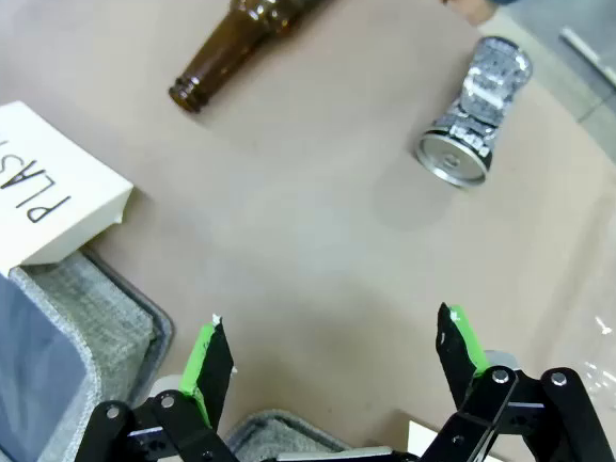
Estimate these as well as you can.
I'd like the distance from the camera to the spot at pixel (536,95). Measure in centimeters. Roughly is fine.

26

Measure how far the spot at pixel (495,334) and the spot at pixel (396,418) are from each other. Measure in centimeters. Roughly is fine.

9

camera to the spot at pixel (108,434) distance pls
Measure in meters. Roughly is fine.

0.08

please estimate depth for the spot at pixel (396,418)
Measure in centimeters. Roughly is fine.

22

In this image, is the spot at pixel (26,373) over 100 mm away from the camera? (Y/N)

Y

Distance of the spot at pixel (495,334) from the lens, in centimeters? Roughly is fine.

23

